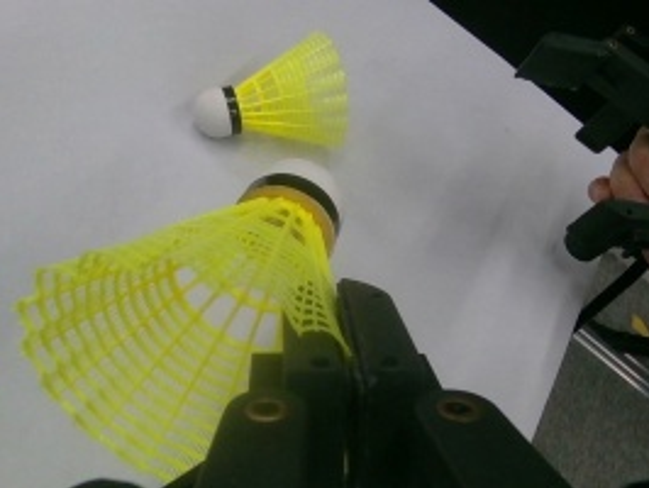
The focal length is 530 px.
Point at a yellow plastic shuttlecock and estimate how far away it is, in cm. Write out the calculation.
Position in the image: (289, 103)
Endpoints: (211, 89), (345, 89)
Apparent size = 345 − 211 = 134 px
Actual size ≈ 7.3 cm
Distance = focal length × actual size ÷ apparent size = 530 × 7.3 ÷ 134 = 28.9 cm
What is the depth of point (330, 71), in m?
0.28
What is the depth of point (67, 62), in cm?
29.5
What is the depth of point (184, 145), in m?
0.30
